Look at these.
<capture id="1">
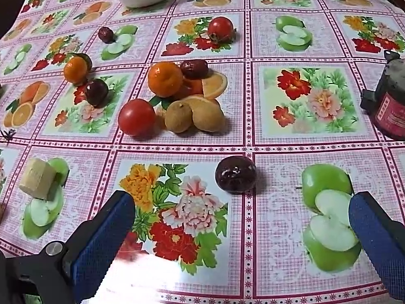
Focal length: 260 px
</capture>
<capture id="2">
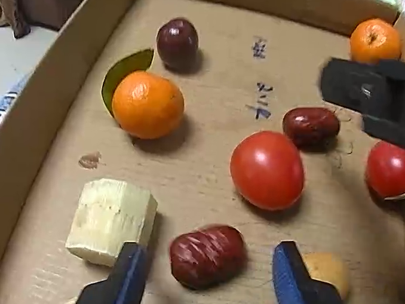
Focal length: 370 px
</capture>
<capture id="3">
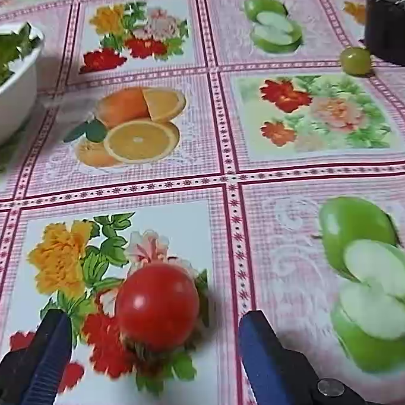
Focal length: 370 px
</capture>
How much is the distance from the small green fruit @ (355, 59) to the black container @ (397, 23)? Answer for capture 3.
It comes to 2.1 inches.
